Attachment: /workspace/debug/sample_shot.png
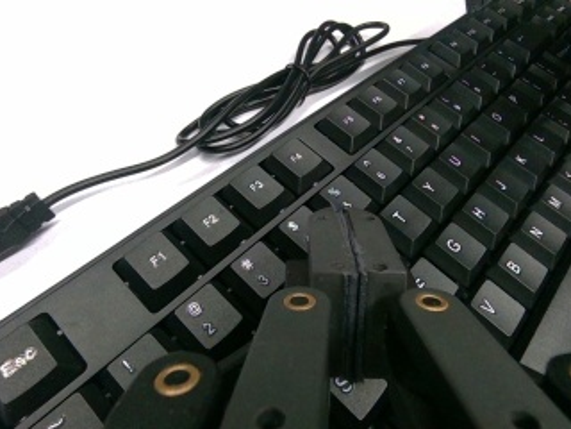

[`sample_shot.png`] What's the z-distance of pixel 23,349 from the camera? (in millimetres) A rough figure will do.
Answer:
93
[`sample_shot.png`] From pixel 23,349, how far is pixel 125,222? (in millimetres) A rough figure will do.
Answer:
54
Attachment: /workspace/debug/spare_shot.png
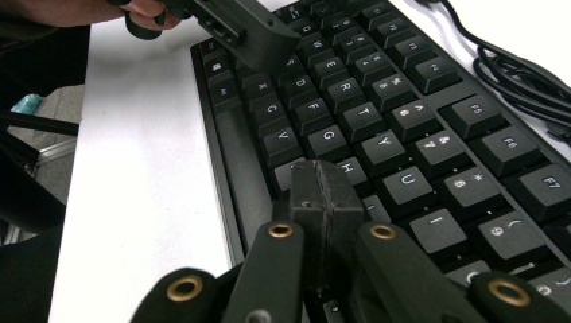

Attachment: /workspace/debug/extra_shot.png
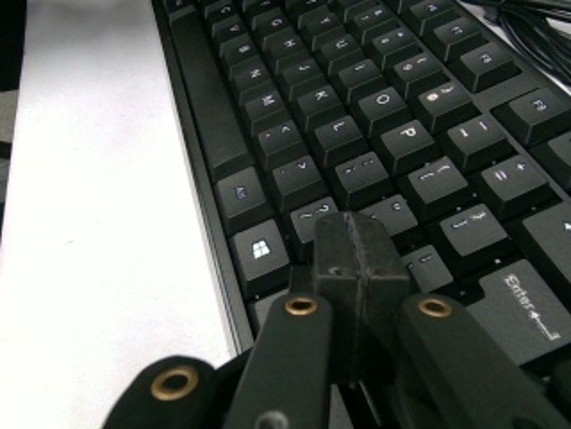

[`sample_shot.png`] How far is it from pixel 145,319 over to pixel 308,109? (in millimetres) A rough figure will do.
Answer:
119
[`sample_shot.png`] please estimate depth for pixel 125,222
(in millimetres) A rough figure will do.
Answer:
138
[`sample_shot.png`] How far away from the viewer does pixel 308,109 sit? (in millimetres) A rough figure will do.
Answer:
180
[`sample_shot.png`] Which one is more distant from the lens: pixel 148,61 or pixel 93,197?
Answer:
pixel 148,61
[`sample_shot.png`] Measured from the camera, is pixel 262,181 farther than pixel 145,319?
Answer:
yes
